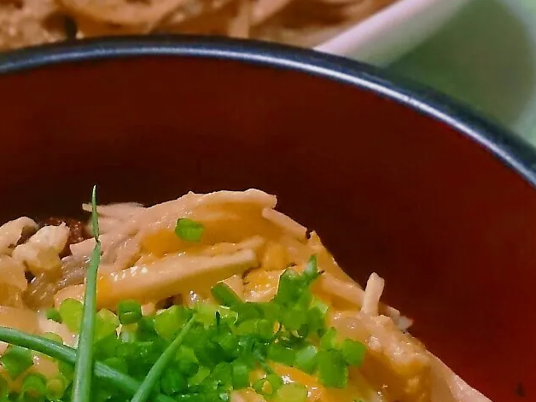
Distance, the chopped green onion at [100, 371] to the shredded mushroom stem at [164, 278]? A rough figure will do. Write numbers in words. Three centimetres.
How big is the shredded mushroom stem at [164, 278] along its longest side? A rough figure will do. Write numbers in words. Three centimetres.
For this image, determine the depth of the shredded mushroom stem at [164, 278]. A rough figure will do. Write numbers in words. Twenty-two centimetres.
